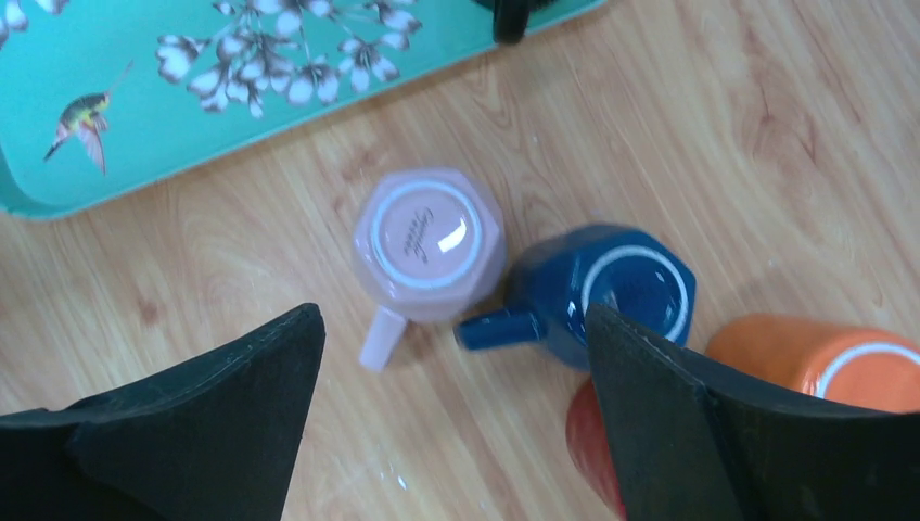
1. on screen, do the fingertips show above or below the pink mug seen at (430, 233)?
below
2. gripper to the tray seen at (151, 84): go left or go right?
left
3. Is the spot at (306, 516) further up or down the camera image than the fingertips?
down
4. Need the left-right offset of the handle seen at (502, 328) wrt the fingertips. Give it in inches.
right 1.2 in
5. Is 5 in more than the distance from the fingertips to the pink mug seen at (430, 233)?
yep
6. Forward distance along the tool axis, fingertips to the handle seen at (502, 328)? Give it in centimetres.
4.4 cm
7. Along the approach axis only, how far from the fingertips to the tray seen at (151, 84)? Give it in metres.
0.202 m
